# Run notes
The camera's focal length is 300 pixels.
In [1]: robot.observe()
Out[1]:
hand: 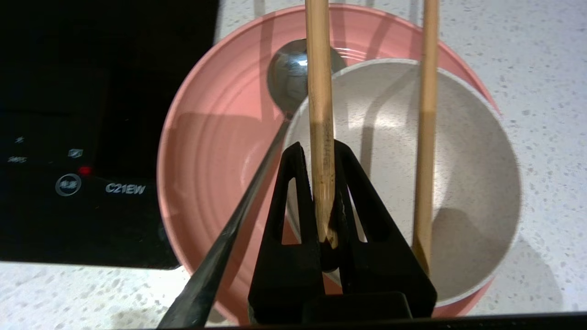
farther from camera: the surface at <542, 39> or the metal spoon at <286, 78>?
Of the surface at <542, 39> and the metal spoon at <286, 78>, the camera is farther from the surface at <542, 39>.
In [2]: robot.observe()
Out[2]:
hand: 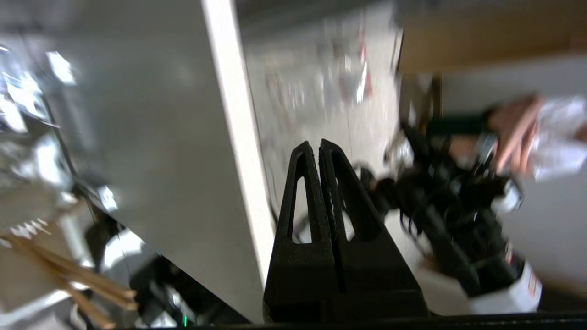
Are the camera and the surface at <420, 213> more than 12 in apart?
Yes
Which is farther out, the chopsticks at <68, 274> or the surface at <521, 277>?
As for the chopsticks at <68, 274> and the surface at <521, 277>, the farther away is the surface at <521, 277>.
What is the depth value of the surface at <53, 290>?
By my estimate, the surface at <53, 290> is 11.4 in from the camera.
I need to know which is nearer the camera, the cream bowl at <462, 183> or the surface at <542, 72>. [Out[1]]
Looking at the cream bowl at <462, 183> and the surface at <542, 72>, what sits nearer the lens is the cream bowl at <462, 183>.
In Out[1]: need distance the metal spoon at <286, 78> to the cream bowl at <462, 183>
Between the metal spoon at <286, 78> and the cream bowl at <462, 183>, the distance is 4.8 in.
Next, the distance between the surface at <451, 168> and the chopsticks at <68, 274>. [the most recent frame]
In the real scene, the surface at <451, 168> and the chopsticks at <68, 274> are separated by 21.4 in, point to point.
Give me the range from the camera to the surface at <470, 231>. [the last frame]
In camera coordinates, the surface at <470, 231> has a depth of 18.7 in.
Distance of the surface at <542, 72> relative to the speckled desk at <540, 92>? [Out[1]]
In the real scene, the speckled desk at <540, 92> and the surface at <542, 72> are separated by 0.7 in, point to point.
